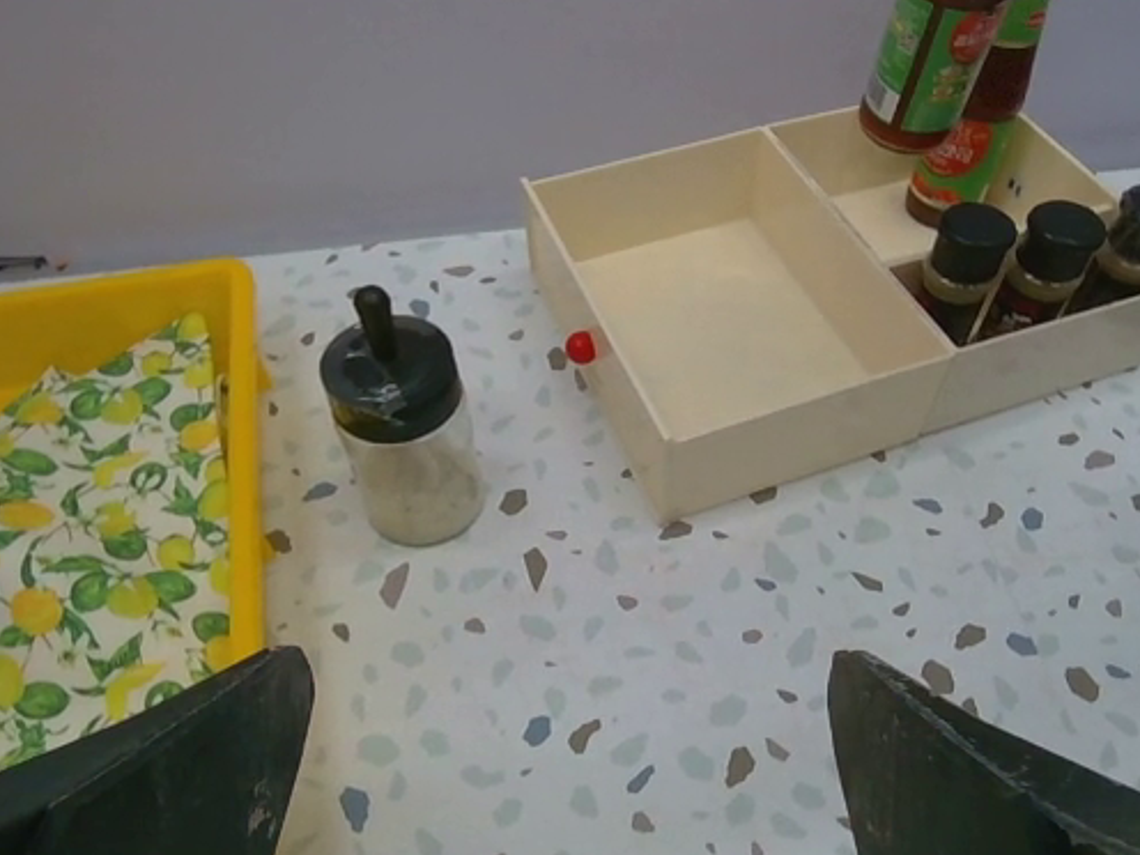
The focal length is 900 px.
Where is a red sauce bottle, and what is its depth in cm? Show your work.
Position in the image: (948, 12)
Opposite edges: (888, 29), (979, 67)
Size in the image = sqrt((979 - 888)**2 + (67 - 29)**2) = 99 px
Physical size ~ 5.1 cm
Depth = focal length * physical size / size in the image = 900 * 5.1 / 99 = 46.4 cm
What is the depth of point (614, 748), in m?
0.421
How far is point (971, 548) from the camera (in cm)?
48.5
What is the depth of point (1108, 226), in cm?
54.1
